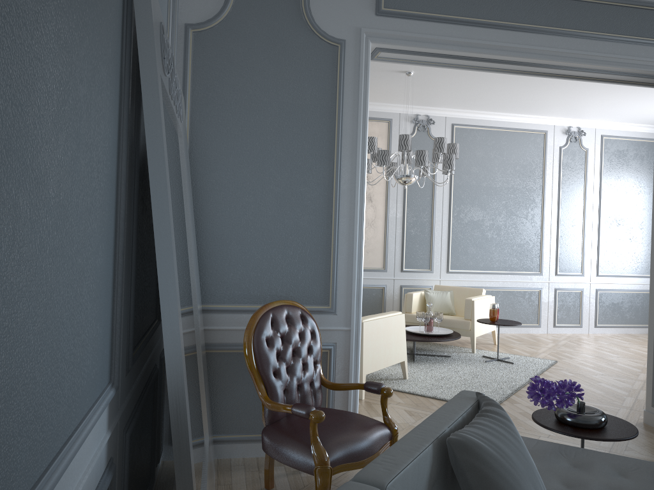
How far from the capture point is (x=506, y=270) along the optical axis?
7106 mm

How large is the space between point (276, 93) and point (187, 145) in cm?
55

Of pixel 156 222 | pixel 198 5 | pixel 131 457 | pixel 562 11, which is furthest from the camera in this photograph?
pixel 562 11

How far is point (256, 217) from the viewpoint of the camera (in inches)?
114

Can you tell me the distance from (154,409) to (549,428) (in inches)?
64.2

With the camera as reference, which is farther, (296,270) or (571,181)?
(571,181)

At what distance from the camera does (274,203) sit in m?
2.91

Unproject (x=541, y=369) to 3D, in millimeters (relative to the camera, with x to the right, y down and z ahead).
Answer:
(1936, 1214, 5102)

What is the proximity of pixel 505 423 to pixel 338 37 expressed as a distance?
2147 mm

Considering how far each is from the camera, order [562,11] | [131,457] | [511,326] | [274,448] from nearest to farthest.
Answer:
[131,457] → [274,448] → [562,11] → [511,326]

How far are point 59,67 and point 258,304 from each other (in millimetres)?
2151

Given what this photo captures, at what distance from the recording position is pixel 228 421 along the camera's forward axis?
287 cm

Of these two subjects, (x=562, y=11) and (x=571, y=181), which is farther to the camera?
(x=571, y=181)

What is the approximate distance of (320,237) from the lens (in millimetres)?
2959

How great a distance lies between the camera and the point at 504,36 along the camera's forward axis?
3148 millimetres

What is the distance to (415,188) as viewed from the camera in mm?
6874

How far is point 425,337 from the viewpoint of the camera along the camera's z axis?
5.26 meters

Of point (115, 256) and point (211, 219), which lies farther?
point (211, 219)

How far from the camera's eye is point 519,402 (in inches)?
160

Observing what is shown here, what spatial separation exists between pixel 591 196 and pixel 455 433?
6.80 meters

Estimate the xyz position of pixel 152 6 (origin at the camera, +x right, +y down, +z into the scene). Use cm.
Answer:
(-44, -58, 143)

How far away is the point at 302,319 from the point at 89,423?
172cm

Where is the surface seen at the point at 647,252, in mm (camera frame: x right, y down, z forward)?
(4229, 228, 7478)
